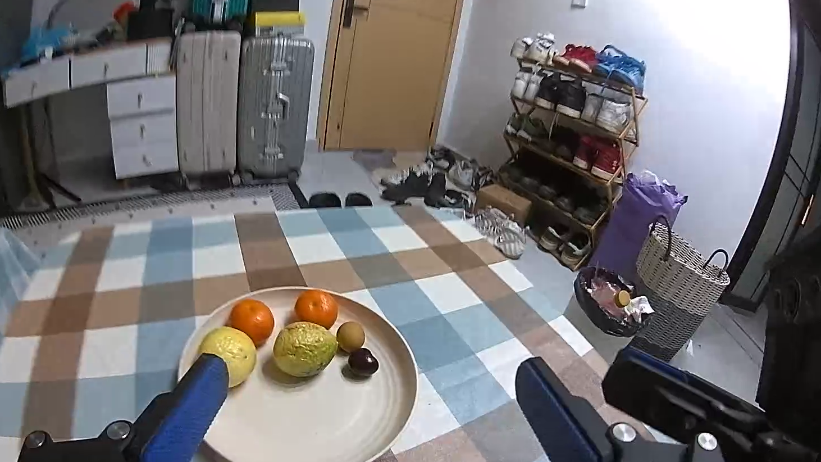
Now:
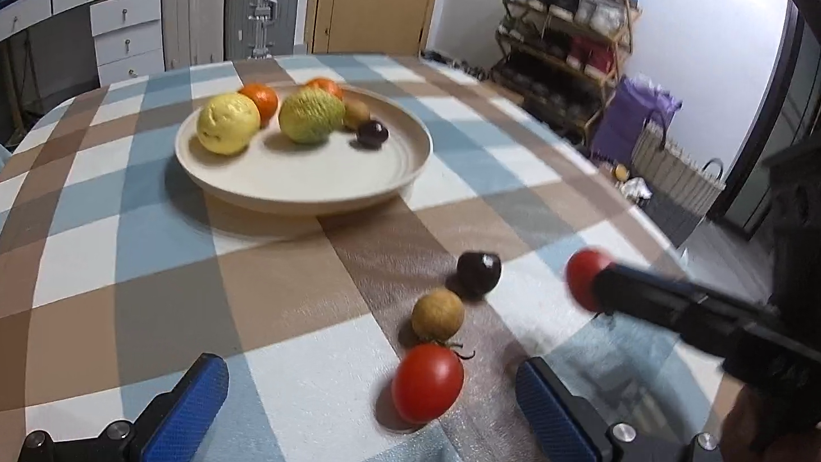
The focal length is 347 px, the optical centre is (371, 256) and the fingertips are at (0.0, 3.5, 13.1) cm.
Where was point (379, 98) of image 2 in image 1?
[374, 310]
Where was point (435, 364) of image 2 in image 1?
out of view
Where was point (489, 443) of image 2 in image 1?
out of view
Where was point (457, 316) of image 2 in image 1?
out of view
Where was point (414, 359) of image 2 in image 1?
out of view
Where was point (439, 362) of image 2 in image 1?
out of view
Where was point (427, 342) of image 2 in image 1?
out of view
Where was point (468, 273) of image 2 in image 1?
out of view
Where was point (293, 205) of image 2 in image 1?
out of view
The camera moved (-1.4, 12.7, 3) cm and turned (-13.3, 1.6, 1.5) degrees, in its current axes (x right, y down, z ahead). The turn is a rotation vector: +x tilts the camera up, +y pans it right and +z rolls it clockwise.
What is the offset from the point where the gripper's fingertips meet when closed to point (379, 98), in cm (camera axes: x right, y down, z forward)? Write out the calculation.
Same point in image 1: (374, 310)
Lens distortion: too large to triangulate
Depth by eye ~ 30.5 cm
Right of the camera ~ 0.8 cm
Down from the camera ~ -15.0 cm
From the fingertips = (right, down, depth) - fingertips = (0.8, -15.0, 30.5) - (0.0, 3.5, 13.1) = (0.8, -18.5, 17.4) cm
Between the fingers? no
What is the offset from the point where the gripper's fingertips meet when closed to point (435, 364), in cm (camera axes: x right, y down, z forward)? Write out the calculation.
Same point in image 1: out of view, so can't triangulate
Depth by eye ~ 13.0 cm
Right of the camera ~ 2.5 cm
Down from the camera ~ 4.2 cm
From the fingertips = (right, down, depth) - fingertips = (2.5, 4.2, 13.0) - (0.0, 3.5, 13.1) = (2.5, 0.7, -0.1) cm
Between the fingers? maybe
